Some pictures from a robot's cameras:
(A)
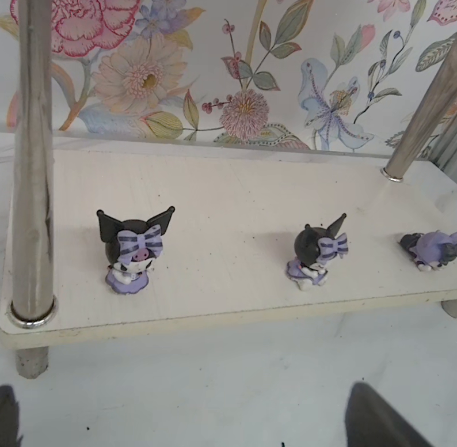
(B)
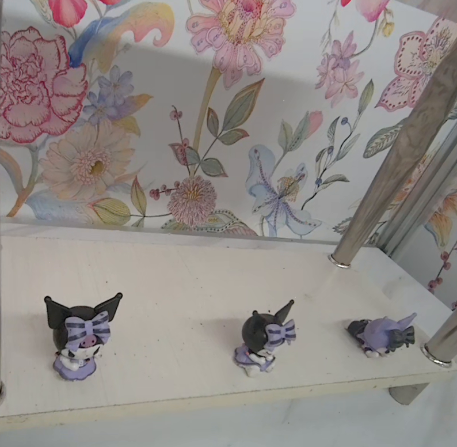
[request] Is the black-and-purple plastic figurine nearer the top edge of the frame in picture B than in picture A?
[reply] No.
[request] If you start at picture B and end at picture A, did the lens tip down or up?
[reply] Down.
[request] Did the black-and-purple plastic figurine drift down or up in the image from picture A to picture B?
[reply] Down.
